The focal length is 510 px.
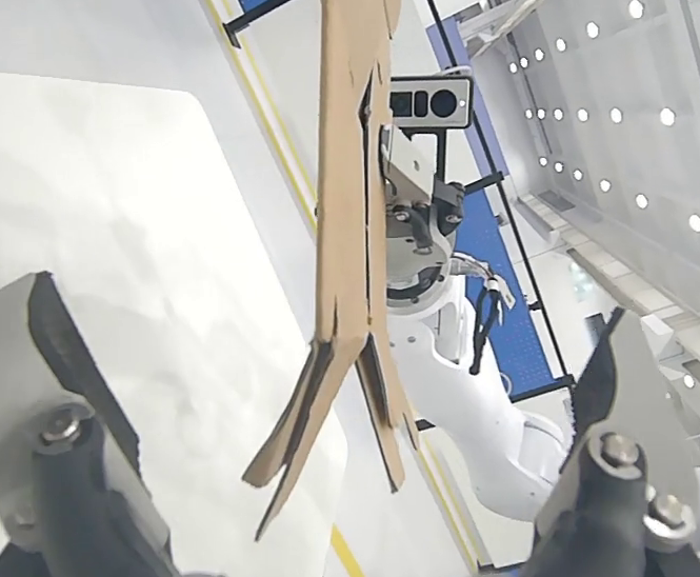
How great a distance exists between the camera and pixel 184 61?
226.8 cm

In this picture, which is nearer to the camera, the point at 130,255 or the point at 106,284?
the point at 106,284

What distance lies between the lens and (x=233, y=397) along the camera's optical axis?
21.05 inches

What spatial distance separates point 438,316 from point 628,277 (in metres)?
6.885

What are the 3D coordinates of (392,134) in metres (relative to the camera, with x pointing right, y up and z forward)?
(0.019, 0.071, 0.233)

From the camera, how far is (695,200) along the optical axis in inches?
217.44

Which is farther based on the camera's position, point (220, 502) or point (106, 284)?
point (220, 502)

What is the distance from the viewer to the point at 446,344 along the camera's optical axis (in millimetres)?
373

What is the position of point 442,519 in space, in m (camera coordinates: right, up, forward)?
(0.621, -1.548, 3.348)

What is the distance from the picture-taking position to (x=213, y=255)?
0.595 metres

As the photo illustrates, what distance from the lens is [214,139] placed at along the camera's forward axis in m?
0.706

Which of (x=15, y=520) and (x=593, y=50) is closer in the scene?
(x=15, y=520)

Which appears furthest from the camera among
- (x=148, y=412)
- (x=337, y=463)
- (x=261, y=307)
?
(x=337, y=463)

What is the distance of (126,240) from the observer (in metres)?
0.449

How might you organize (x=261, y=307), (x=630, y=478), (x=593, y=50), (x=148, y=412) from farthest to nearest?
(x=593, y=50), (x=261, y=307), (x=148, y=412), (x=630, y=478)

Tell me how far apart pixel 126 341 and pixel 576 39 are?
7.395m

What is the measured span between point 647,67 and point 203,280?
642.7 cm

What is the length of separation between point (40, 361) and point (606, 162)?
25.311 ft

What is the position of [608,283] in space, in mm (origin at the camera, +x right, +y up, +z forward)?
(3246, 60, 6252)

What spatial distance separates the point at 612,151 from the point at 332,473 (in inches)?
278.60

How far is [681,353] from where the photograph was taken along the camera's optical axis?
5592 millimetres

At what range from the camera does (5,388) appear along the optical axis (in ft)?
0.266

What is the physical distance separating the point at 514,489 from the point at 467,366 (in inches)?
5.07
